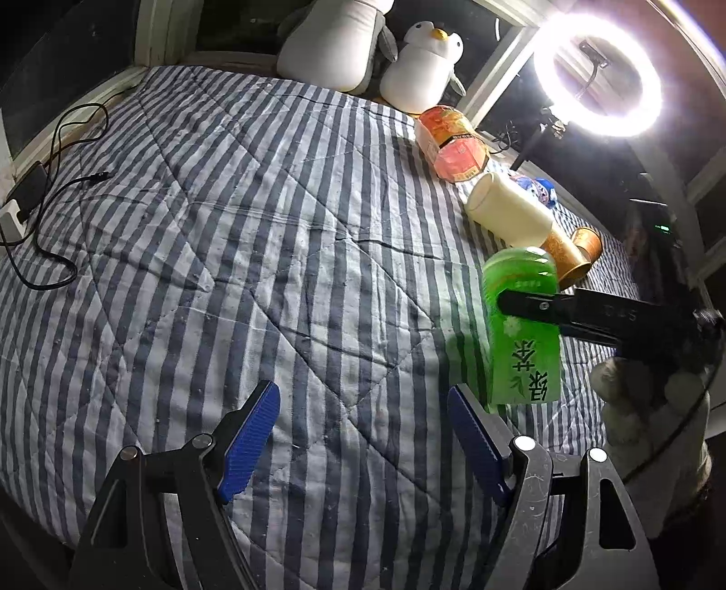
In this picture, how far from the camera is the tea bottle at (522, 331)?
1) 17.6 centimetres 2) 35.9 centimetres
1)
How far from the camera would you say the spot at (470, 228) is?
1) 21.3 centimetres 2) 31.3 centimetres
2)
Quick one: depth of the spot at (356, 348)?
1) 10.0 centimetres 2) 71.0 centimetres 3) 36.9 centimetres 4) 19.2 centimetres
4)
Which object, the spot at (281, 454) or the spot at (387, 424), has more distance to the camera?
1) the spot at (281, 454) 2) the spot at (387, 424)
2)
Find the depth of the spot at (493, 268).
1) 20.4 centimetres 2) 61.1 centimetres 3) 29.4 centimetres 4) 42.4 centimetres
1)
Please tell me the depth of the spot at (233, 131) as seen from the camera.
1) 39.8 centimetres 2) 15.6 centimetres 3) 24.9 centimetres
3)
